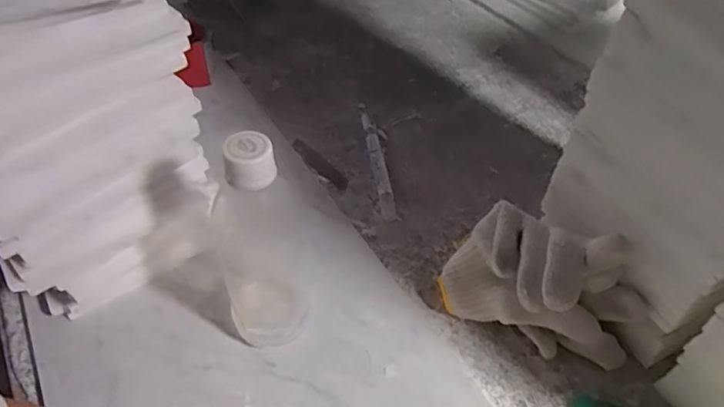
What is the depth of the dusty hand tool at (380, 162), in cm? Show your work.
Opposite edges: (363, 103), (390, 221)
Real size across the line of sight: about 14.5 cm
Apparent size = sqrt((390 - 363)^2 + (221 - 103)^2) = 121 px
Focal length: about 530 px
Distance = focal length * real size / apparent size = 530 * 14.5 / 121 = 63.5 cm
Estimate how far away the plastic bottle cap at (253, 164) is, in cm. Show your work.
Opposite edges: (249, 130), (249, 191)
Real size across the line of sight: about 3.7 cm
Apparent size = 191 - 130 = 61 px
Distance = focal length * real size / apparent size = 530 * 3.7 / 61 = 32.1 cm
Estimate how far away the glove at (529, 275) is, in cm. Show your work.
Opposite edges: (466, 239), (642, 318)
Real size across the line of sight: about 16.3 cm
Apparent size = sqrt((642 - 466)^2 + (318 - 239)^2) = 193 px
Distance = focal length * real size / apparent size = 530 * 16.3 / 193 = 44.8 cm
